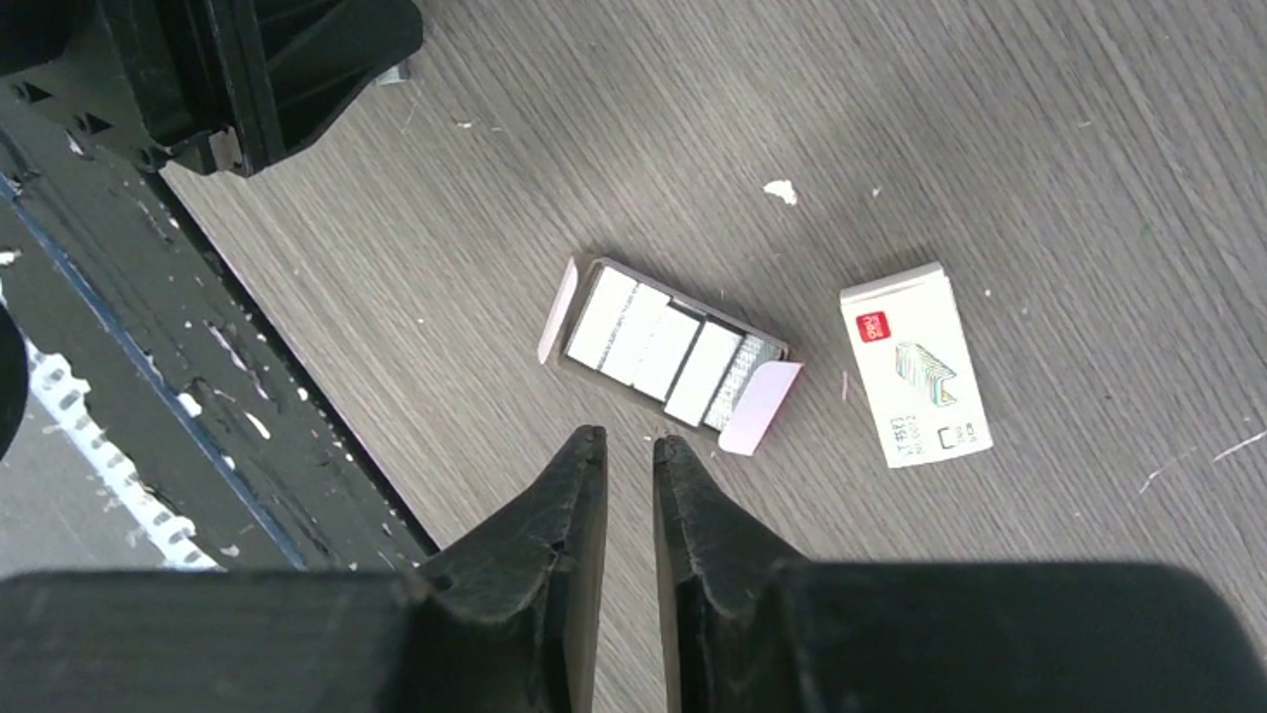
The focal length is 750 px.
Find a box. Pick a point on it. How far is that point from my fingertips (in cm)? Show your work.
Where the fingertips would meet: pixel (626, 448), depth ≈ 14.9 cm
Box: pixel (901, 321), depth ≈ 21.2 cm
Ahead = object depth - fingertip depth = 21.2 - 14.9 = 6.3 cm
Right of the fingertips ≈ 7.7 cm
Down from the fingertips ≈ -2.8 cm
Total distance = √(ahead² + right² + down²) = √(6.3² + 7.7² + (-2.8)²) = 10.3 cm
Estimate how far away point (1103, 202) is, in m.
0.205
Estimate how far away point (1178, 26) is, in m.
0.188
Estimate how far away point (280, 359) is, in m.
0.295
